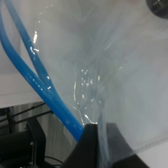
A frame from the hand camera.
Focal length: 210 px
Could you check if the spot at (1, 101) is closer to the camera than 64 centimetres? (Y/N)
N
At what distance from the camera does the spot at (18, 99) appear, in centimeters?
about 102.9 centimetres
Which of these is closer to the viewer: the spot at (1, 104) or the spot at (38, 142)?
the spot at (38, 142)
Guess how far the spot at (43, 144) is from the lens. Answer in centimeters.
about 59.9 centimetres
If you measured straight from the spot at (1, 101) to the spot at (1, 104) with a ruler, what would you get, in centimeters?
about 1.3 centimetres
